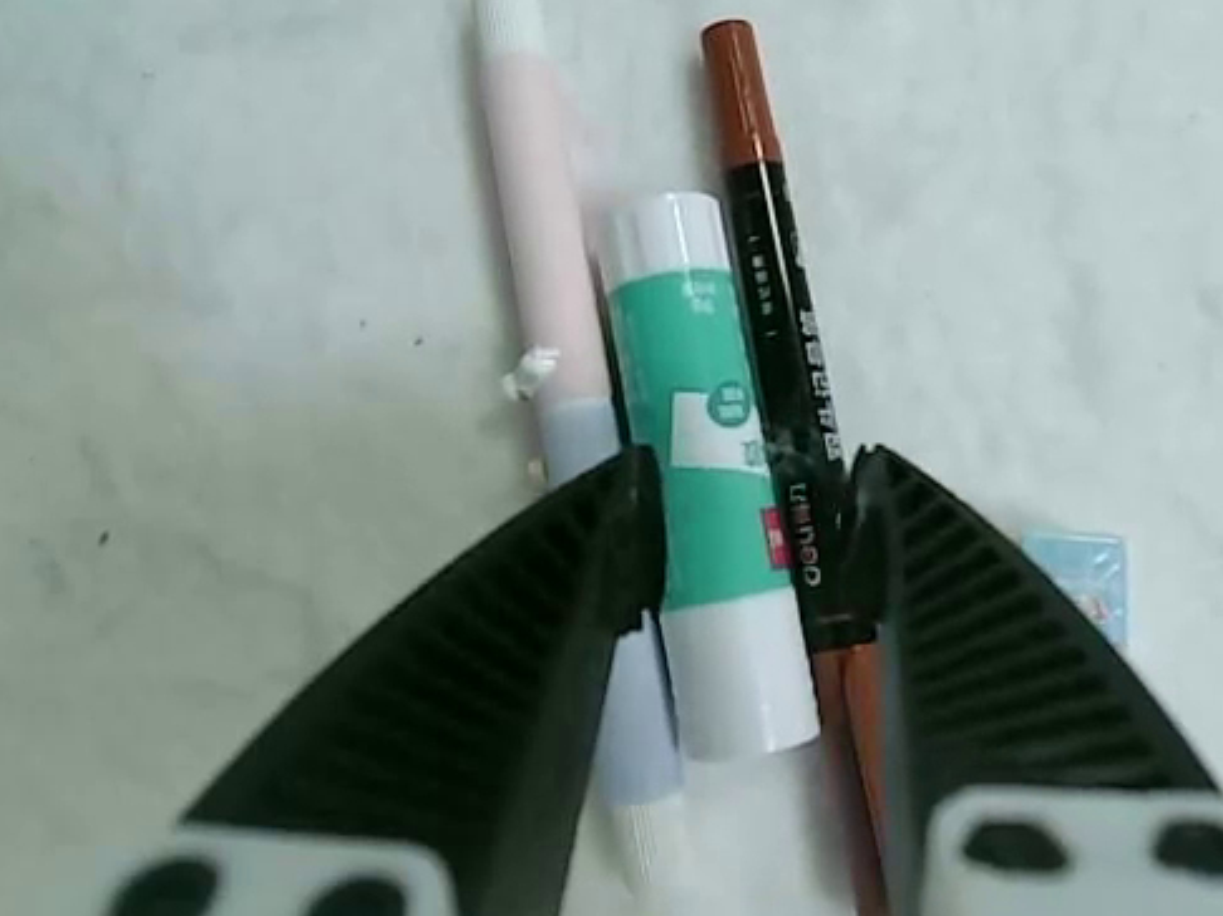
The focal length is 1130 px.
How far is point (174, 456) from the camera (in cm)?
18.0
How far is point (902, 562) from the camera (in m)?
0.12
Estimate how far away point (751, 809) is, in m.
0.17
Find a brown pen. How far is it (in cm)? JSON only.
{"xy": [753, 184], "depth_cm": 18.3}
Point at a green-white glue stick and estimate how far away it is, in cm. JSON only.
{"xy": [700, 388], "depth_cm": 16.9}
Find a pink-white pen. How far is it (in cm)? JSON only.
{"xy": [534, 212], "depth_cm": 18.5}
